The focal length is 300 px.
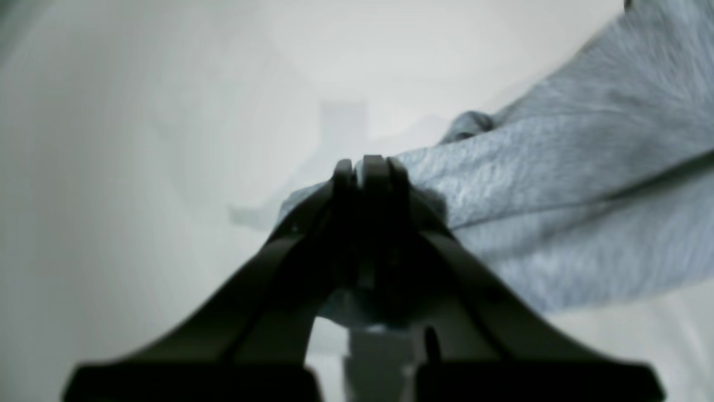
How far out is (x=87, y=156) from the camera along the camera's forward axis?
280mm

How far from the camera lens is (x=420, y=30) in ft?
0.751

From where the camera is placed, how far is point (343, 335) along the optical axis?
22.8 centimetres

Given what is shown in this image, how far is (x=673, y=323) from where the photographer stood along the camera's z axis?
0.633 ft

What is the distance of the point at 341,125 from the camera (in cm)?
23.9

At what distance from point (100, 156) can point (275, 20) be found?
0.204m

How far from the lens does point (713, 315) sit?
0.190 metres

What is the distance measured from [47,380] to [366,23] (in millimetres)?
430

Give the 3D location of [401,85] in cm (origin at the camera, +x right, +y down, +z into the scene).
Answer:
(2.9, -9.1, 23.2)

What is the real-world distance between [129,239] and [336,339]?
204mm

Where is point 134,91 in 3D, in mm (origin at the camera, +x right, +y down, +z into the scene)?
(-209, -103, 275)

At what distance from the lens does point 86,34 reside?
28.4 cm

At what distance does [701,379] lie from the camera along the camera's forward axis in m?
0.189

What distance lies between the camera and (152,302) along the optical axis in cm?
25.8

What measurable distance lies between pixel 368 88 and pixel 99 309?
0.305m

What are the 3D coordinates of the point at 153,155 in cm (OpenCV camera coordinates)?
(-18.7, -4.3, 26.8)

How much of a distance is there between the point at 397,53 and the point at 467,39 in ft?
0.169

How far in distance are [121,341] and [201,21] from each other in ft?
0.948
